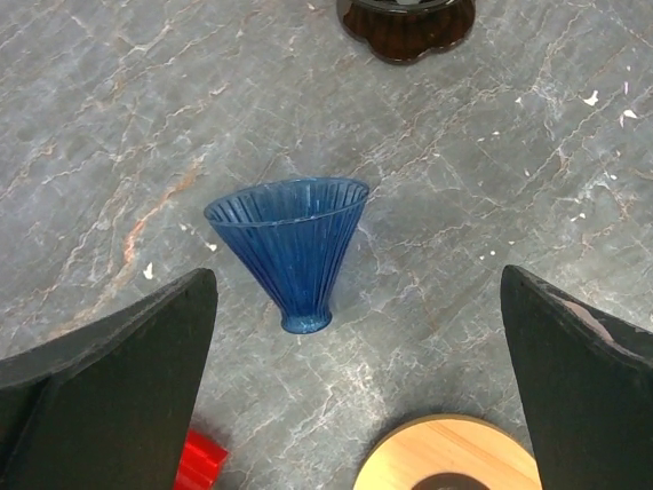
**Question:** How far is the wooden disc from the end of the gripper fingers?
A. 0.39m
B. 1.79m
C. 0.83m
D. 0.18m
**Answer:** D

